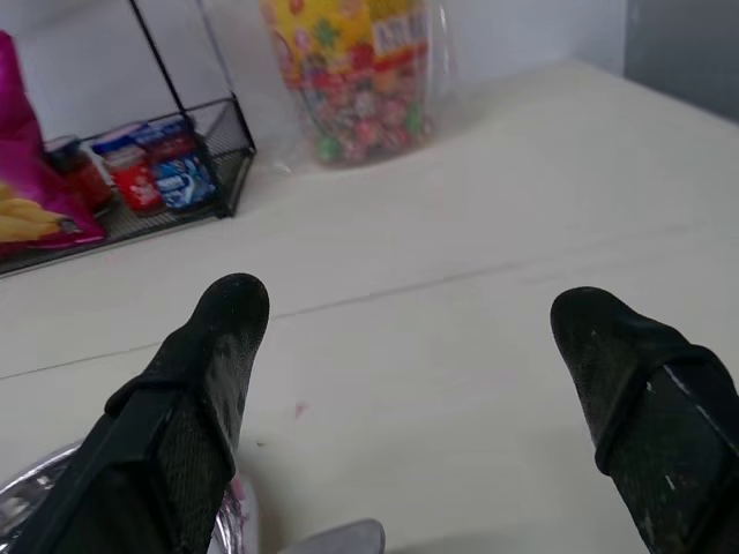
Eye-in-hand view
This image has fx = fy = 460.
> Give me the depth of the point at 390,29. Report lengths in millimetres.
386
> how far away is the point at 288,486 from the point at 290,37
Report lengths in millimetres.
363
> is the point at 290,37 closer than 500 mm to the camera
yes
> Estimate the distance between the camera and the point at 36,368. Report lengths in millimetres.
298
> the depth at the point at 281,427 in millimetres?
206
> For this image, determine the depth of the point at 394,148. Report lengths in millimetres.
439
